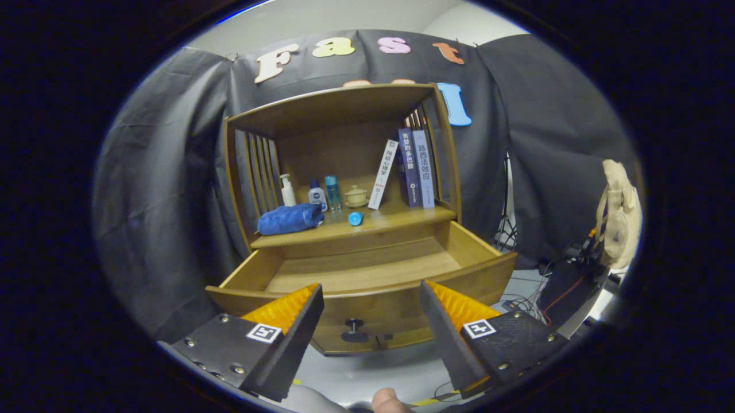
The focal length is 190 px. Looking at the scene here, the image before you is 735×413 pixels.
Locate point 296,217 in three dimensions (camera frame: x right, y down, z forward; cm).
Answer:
(-18.9, 0.9, 44.6)

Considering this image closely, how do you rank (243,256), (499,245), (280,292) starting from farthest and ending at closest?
(499,245) → (243,256) → (280,292)

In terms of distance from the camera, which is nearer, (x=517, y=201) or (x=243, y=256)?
(x=243, y=256)

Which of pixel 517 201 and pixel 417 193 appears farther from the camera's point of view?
pixel 517 201

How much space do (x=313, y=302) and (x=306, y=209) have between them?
386mm

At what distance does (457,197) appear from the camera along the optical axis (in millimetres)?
408

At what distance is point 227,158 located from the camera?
1.110ft

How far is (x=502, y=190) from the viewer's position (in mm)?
918

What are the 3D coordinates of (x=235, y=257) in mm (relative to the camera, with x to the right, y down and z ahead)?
(-664, 239, 714)

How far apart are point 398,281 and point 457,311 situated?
0.30m

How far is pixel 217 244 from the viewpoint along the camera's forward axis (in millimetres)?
619

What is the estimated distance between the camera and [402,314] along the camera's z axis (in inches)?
8.80

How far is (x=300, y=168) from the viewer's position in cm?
68.3

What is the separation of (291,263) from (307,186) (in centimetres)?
35.4

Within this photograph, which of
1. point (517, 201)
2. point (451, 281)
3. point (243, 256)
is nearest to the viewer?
point (451, 281)

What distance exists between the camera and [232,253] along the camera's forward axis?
701 millimetres

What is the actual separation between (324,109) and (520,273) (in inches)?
62.12

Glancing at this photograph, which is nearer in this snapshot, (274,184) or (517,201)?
(274,184)

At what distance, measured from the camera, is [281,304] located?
10.0 centimetres

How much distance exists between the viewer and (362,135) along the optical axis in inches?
26.77

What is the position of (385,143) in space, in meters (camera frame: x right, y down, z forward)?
(0.055, -0.327, 0.699)

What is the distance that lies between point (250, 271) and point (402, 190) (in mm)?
572

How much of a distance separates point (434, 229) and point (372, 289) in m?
0.38
